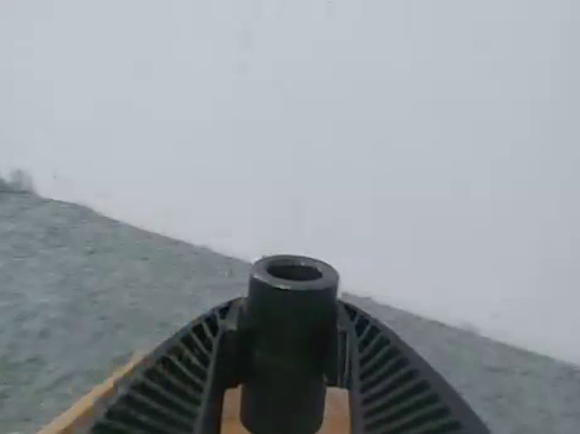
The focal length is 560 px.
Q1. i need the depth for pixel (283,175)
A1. 36.5 cm

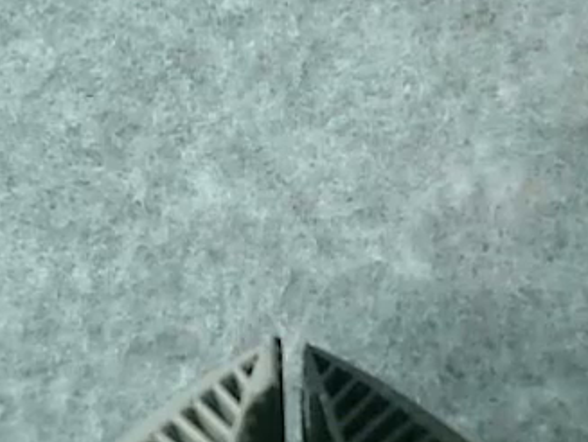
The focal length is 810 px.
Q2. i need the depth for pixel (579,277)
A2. 14.7 cm

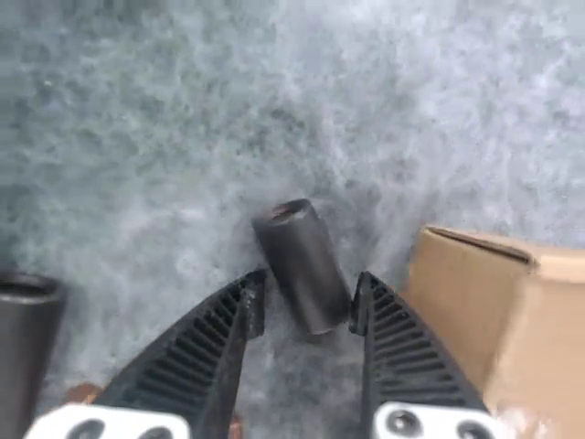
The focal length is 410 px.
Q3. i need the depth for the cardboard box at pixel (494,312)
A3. 10.2 cm

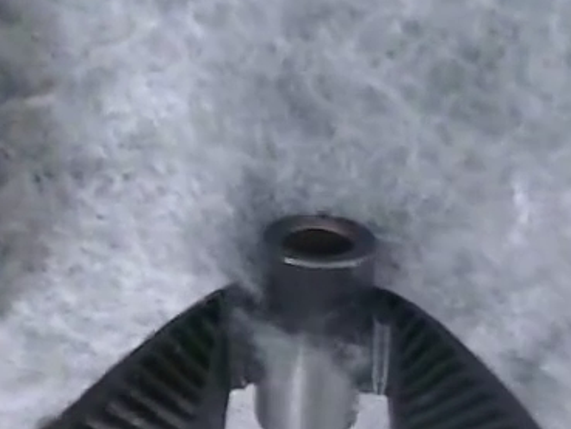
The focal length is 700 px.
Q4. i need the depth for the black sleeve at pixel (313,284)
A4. 10.2 cm

